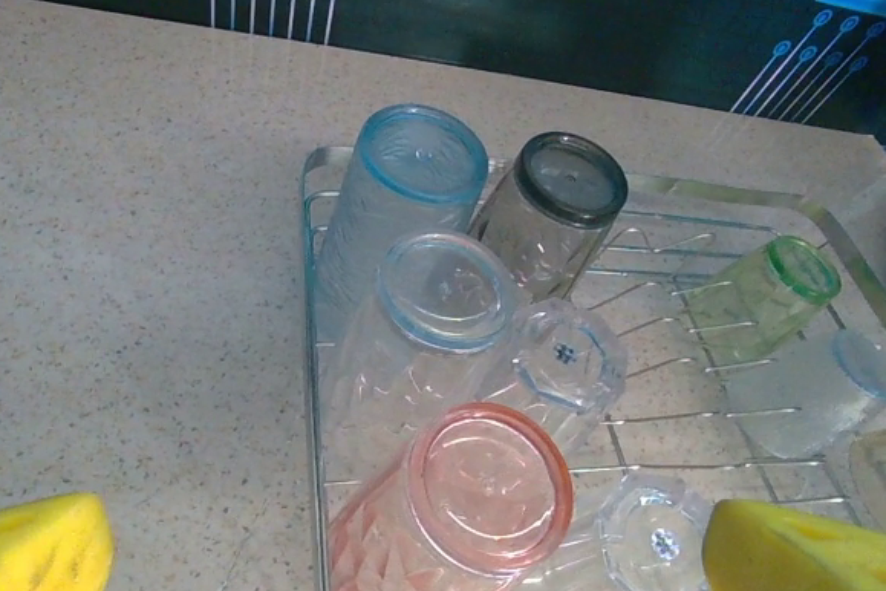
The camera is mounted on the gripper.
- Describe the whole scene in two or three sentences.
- Several clear and tinted glasses sit upside down or tilted on a metal wire drying rack. The rack stands on a light speckled countertop with a dark patterned surface behind it. Two yellow gripper tips show at the bottom of the view.
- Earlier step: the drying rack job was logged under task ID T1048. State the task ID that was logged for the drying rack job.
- The task ID logged was T1048.
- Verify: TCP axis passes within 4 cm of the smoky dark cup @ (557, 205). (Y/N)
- N
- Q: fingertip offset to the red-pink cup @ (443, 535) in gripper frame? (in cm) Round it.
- Right 1 cm, then down 8 cm, then forward 7 cm
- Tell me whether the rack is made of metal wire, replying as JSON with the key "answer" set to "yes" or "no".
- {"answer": "yes"}
